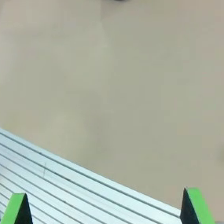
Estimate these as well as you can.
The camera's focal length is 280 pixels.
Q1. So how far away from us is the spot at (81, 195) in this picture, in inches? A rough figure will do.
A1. 25 inches

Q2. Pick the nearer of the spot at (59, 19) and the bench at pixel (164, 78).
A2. the bench at pixel (164, 78)

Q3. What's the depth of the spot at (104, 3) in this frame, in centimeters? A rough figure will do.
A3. 43 centimeters

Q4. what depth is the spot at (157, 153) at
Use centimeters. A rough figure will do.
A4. 40 centimeters

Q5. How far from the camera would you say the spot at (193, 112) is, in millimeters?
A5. 373 millimeters

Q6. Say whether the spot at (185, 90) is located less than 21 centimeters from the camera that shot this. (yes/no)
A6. no

